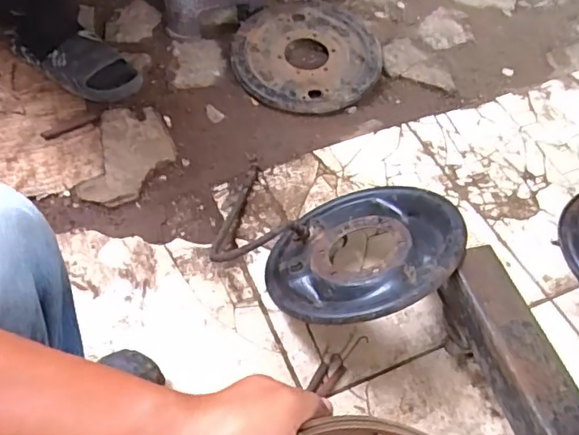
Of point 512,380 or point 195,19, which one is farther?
point 195,19

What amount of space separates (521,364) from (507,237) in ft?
1.13

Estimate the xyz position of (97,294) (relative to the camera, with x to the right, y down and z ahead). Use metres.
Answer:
(-0.282, 0.113, 0.776)

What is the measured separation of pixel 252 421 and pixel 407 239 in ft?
1.50

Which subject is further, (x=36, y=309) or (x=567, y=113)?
(x=567, y=113)

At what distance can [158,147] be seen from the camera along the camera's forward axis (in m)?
0.94

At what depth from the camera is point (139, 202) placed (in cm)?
87.6

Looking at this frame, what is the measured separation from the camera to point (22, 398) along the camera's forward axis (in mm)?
259

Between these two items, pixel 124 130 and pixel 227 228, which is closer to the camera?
pixel 227 228

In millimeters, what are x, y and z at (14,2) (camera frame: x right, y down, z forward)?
(-464, -362, 865)

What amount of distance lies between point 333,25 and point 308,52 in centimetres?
9.2

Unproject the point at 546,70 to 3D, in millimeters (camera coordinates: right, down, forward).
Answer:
(527, -304, 1106)

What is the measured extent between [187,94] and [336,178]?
14.25 inches

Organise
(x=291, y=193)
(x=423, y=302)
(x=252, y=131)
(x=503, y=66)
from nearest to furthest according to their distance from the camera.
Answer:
(x=423, y=302)
(x=291, y=193)
(x=252, y=131)
(x=503, y=66)

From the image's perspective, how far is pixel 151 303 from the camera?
775 mm

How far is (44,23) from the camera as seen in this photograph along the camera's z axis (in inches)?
36.88

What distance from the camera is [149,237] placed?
837 millimetres

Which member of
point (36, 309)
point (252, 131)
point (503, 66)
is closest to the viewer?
point (36, 309)

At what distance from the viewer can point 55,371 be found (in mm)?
274

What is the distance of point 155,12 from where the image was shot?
118.9 cm

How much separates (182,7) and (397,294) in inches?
30.31

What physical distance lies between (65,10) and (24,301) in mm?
718

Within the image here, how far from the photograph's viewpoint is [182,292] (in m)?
0.79
